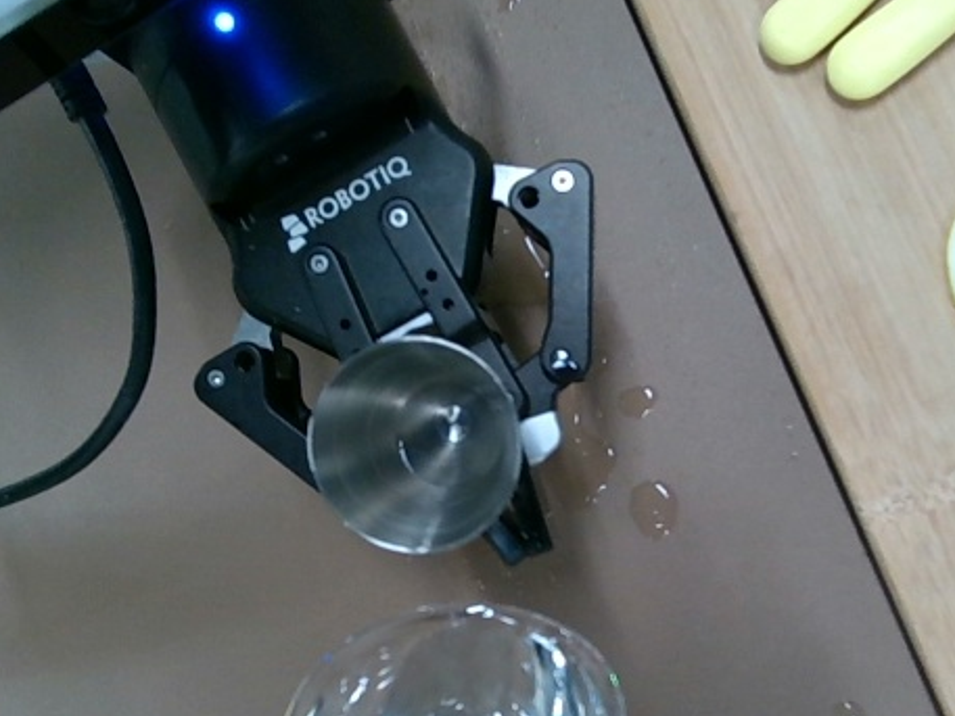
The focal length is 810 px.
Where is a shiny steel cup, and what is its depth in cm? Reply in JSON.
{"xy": [414, 424], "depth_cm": 17.8}
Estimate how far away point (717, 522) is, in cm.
29.5
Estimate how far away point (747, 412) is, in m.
0.291
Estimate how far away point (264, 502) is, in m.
0.344
